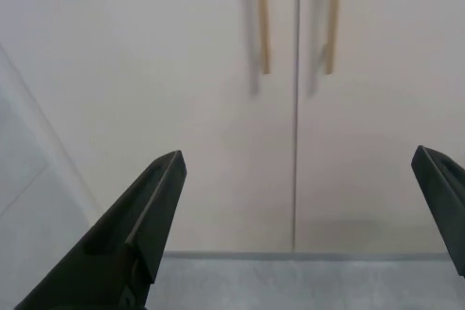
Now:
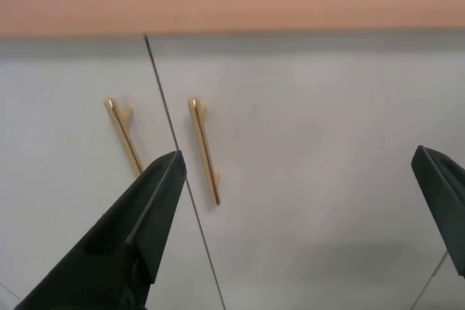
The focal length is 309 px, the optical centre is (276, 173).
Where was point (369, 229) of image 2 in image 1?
[459, 128]
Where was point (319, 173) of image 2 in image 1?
[430, 50]
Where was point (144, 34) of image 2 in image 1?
out of view
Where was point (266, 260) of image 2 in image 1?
[350, 166]
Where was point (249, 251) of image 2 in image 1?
[336, 154]
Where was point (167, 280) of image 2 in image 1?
[245, 192]
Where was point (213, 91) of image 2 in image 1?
out of view
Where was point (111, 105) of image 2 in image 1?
out of view
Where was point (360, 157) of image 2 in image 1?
out of view
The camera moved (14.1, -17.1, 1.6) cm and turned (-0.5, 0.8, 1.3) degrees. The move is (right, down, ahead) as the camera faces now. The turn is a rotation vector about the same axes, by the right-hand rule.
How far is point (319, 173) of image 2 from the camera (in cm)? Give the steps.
Same point in image 1: (430, 50)
Lens distortion: small
Without the rotation = (430, 50) rotated by (0.5, -0.8, -1.3) degrees = (422, 44)
Shift in y = 44 - 173 = -129 px
Pixels from centre = 44 - 173 = -129 px
Depth = (focal length · move down - pixels from centre · move ahead) / shift = (309 · (-17.1) - (-129) · 1.6) / (-129) = (-5283.9 - (-206.4)) / (-129) = -5077.5 / (-129) = 39.4 cm
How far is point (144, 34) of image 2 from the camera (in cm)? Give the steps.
Same point in image 1: out of view, so can't triangulate
Estimated depth ≈ 26.6 cm
